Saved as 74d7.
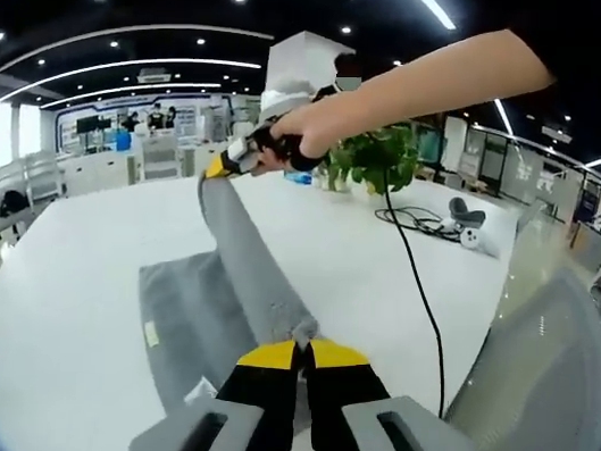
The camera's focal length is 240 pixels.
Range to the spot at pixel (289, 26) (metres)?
2.98

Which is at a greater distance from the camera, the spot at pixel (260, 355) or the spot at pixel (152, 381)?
spot at pixel (152, 381)

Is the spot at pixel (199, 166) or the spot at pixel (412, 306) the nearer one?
spot at pixel (412, 306)

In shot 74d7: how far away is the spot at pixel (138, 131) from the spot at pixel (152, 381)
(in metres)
3.66

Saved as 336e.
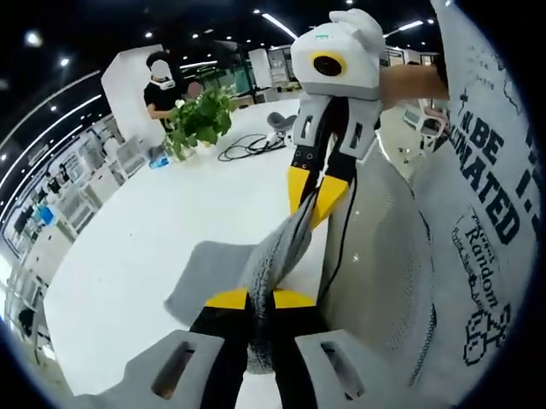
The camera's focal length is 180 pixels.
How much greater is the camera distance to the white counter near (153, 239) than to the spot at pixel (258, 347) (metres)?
0.37

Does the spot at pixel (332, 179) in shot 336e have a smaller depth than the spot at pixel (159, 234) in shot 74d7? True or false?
True

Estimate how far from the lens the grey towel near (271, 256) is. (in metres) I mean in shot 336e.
0.11

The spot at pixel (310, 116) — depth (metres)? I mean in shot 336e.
0.16

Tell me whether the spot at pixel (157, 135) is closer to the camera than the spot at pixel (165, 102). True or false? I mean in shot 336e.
False

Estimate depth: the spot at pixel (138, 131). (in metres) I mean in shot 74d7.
2.69

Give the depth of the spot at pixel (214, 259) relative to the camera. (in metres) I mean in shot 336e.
0.37

